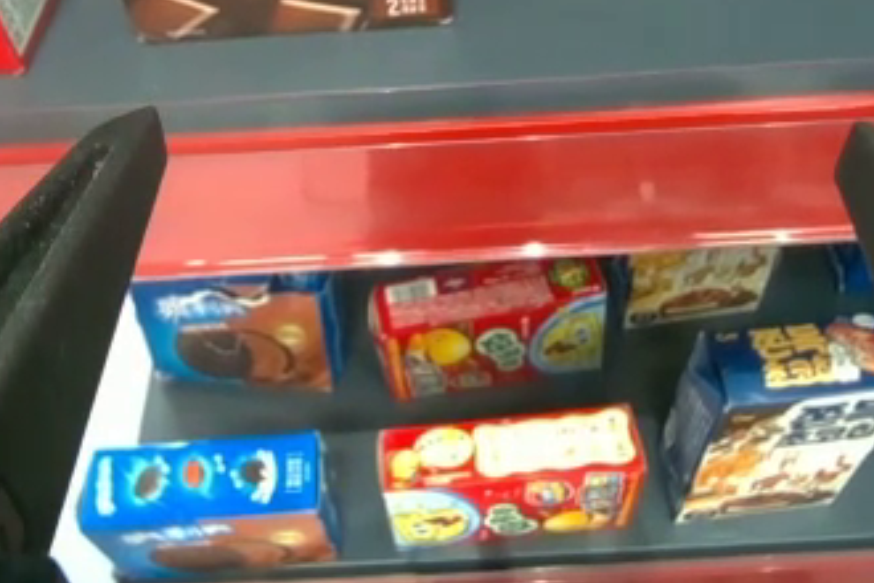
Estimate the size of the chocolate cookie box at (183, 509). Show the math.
Real size: about 13.1 cm
Opposite edges: (79, 519), (333, 496)
Size in pixels = sqrt((333 - 79)^2 + (519 - 496)^2) = 255 px
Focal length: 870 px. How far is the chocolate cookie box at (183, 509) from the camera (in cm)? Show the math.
Distance from the camera = focal length * real size / size in pixels = 870 * 13.1 / 255 = 44.7 cm
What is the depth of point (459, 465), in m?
0.457
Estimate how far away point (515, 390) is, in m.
0.557
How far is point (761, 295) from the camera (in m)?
0.571
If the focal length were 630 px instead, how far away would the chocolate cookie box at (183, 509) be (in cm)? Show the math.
Distance from the camera = focal length * real size / size in pixels = 630 * 13.1 / 255 = 32.4 cm
